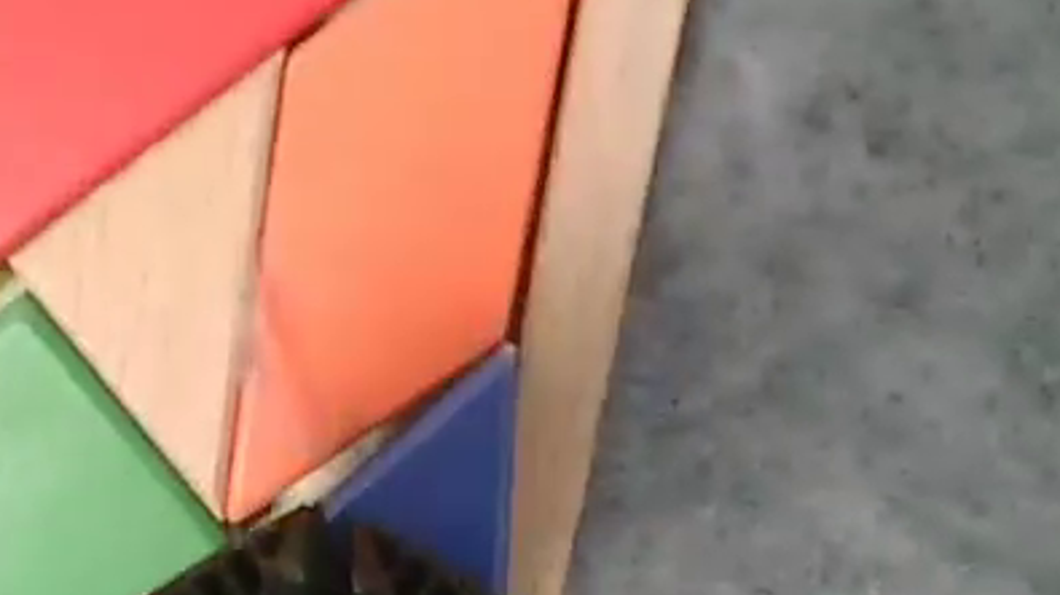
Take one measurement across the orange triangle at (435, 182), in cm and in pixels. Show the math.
True span ≈ 2.8 cm
Edges: (272, 153), (538, 201)
Apparent span = √((538 − 272)² + (201 − 153)²) = 270 px
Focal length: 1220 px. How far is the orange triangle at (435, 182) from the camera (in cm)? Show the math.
Depth = focal length × true span ÷ apparent span = 1220 × 2.8 ÷ 270 = 12.7 cm
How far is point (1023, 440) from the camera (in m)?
0.13
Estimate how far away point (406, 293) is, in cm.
12.7
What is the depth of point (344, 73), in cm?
12.1
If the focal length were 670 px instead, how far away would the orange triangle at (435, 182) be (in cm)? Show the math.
Depth = focal length × true span ÷ apparent span = 670 × 2.8 ÷ 270 = 6.9 cm
